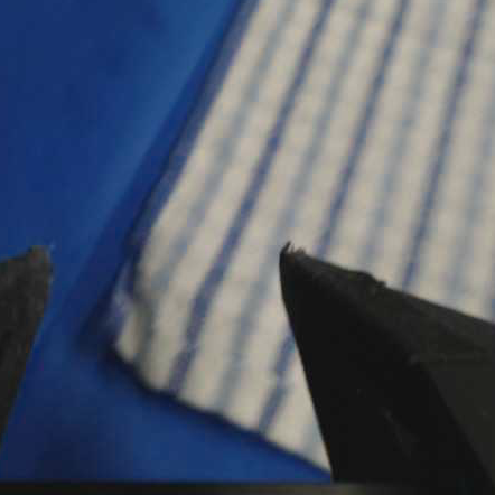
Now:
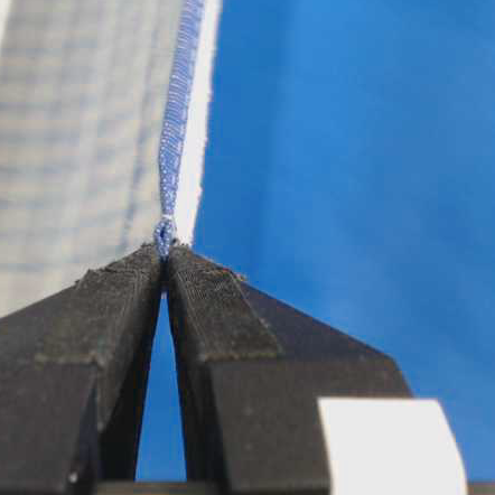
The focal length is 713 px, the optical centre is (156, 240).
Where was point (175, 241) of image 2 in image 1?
moved
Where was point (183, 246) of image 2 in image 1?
moved
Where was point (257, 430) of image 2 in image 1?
on the gripper
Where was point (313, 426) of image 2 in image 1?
on the gripper
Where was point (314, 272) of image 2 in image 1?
out of view
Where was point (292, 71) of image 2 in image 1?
out of view
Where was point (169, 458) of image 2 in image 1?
out of view
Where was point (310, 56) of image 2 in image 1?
out of view
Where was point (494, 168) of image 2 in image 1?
out of view
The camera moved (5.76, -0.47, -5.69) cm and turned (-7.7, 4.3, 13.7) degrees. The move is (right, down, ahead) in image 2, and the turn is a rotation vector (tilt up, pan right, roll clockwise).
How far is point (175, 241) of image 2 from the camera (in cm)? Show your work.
Same point in image 1: it moved, so can't triangulate
Estimated depth ≈ 16.3 cm
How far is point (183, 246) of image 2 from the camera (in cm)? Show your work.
Same point in image 1: it moved, so can't triangulate
Estimated depth ≈ 16.2 cm
